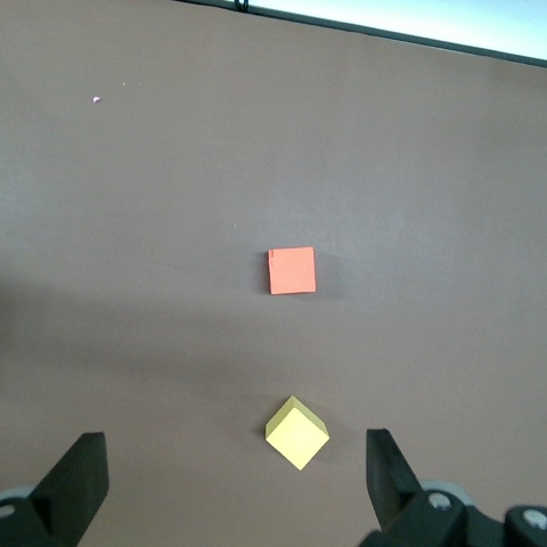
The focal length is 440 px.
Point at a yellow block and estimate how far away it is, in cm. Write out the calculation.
Location: (295, 432)
Opposite edges: (279, 452), (313, 414)
Apparent span = √((313 - 279)² + (452 - 414)²) = 51 px
Real span ≈ 6.8 cm
Distance = focal length · real span / apparent span = 440 · 6.8 / 51 = 58.7 cm
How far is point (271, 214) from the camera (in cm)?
64.1
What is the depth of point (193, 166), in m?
0.638
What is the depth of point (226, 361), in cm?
64.4
